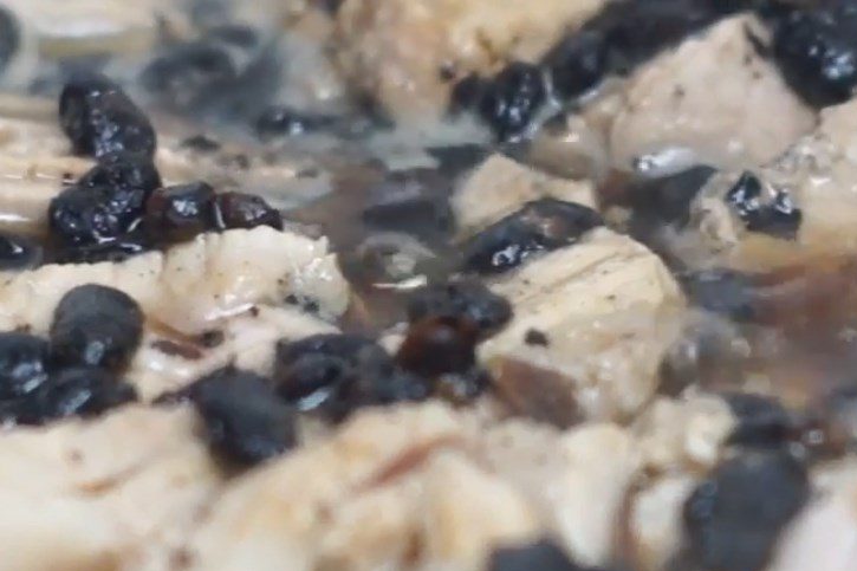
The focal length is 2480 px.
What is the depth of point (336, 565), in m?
0.203
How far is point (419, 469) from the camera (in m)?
0.212
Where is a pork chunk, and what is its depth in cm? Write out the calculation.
Location: (696, 108)
Edge pixels: (566, 136), (786, 86)
Apparent size = sqrt((786 - 566)^2 + (136 - 86)^2) = 226 px
Actual size ≈ 2.7 cm
Depth = focal length * actual size / apparent size = 2480 * 2.7 / 226 = 29.6 cm
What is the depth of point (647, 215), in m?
0.282
